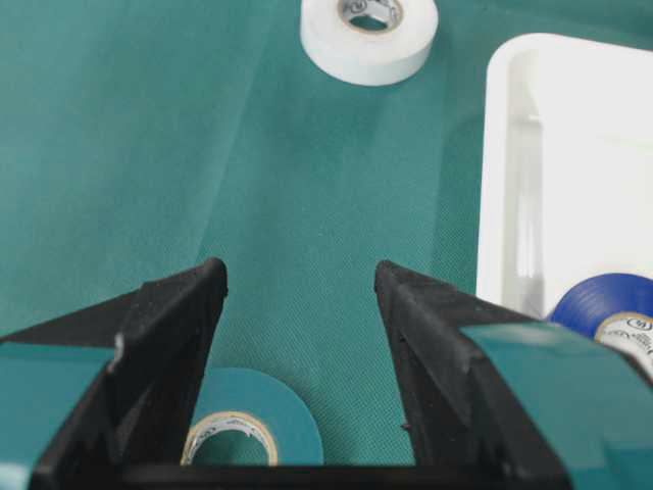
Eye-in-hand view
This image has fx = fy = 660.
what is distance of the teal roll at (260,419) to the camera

It's roughly 25.5 centimeters from the lens.

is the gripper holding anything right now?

No, the jaws are open and nothing is held between them.

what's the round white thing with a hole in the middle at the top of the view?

It's a roll of white tape.

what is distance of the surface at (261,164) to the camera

I'd say 33.4 centimeters.

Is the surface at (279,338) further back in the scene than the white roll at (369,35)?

No.

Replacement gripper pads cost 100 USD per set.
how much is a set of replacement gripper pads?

100 USD

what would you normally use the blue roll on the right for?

Taping or wrapping things, like wires

